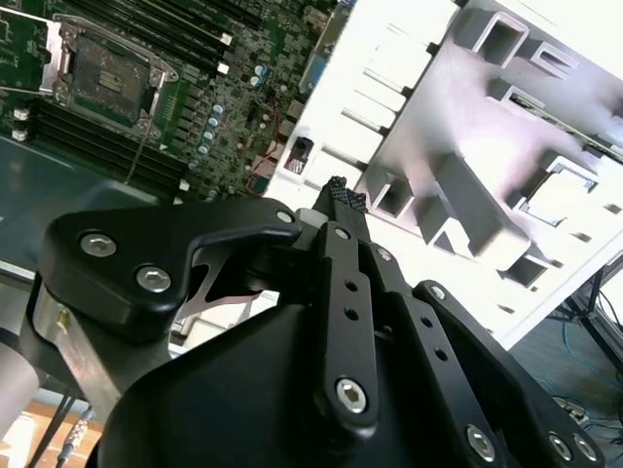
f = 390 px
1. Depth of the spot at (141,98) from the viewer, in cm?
33.1
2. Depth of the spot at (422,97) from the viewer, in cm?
33.9
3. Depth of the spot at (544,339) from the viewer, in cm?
163.1
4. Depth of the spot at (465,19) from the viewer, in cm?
30.4
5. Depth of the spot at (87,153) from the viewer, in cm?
36.0
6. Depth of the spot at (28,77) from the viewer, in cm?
32.7
